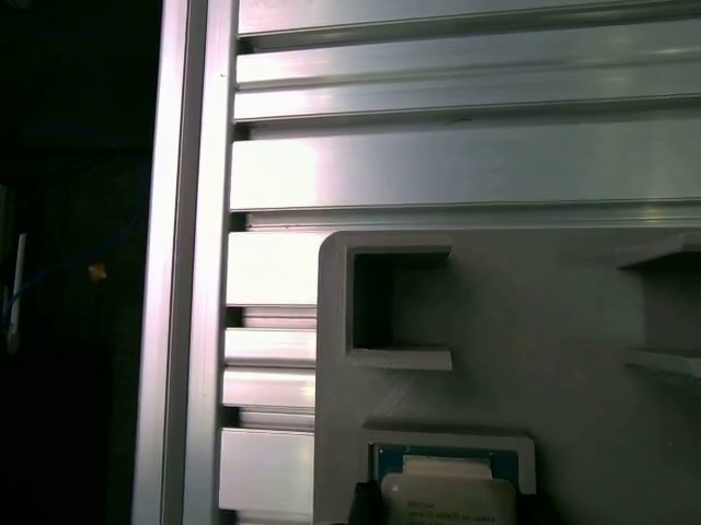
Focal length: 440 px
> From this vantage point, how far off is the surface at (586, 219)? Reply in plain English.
0.162 m or so.
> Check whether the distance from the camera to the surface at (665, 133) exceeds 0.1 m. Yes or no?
yes
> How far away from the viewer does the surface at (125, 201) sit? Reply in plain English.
About 1.001 m.
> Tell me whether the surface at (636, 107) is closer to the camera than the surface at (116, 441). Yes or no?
yes
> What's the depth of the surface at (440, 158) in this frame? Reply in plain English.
0.166 m from the camera.
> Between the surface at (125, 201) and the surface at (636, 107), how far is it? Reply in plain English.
Around 1.053 m, point to point.
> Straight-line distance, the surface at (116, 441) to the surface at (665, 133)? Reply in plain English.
About 1.147 m.
